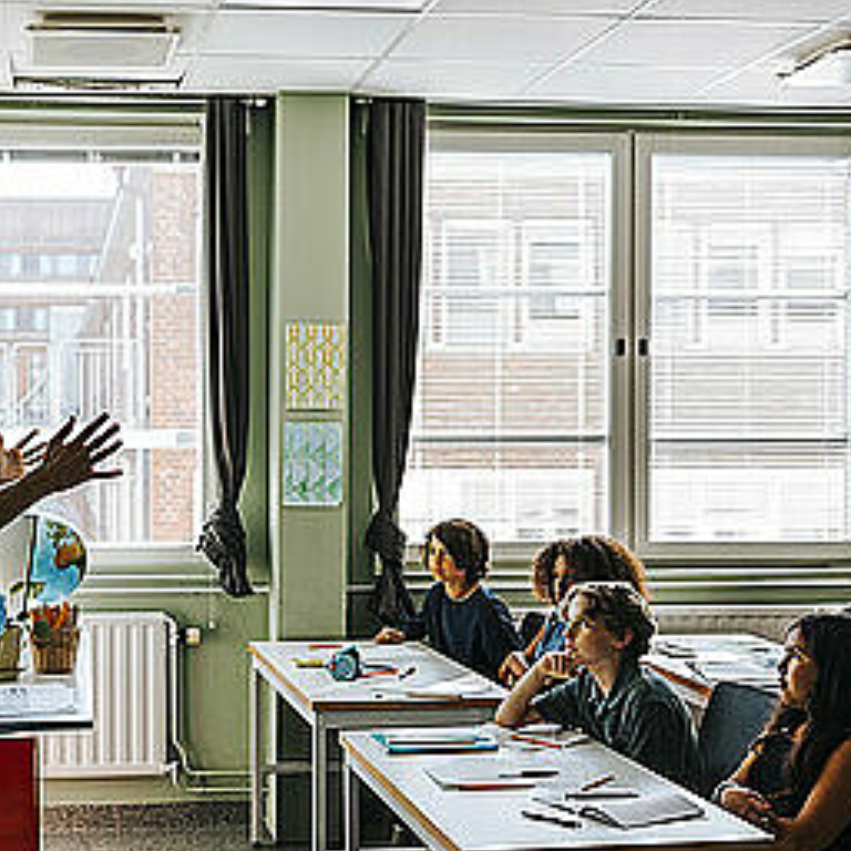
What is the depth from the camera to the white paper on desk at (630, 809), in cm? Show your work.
Edges: (578, 815), (704, 810)
Real size parallel to the image plane ≈ 24.4 cm
Apparent size = √((704 - 578)² + (815 - 810)²) = 126 px
Focal length ≈ 1970 px
Distance = focal length × real size / apparent size = 1970 × 24.4 / 126 = 381.5 cm
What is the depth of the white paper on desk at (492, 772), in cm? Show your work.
Edges: (426, 774), (559, 774)
Real size parallel to the image plane ≈ 28.7 cm
Apparent size = 559 - 426 = 133 px
Distance = focal length × real size / apparent size = 1970 × 28.7 / 133 = 425.1 cm
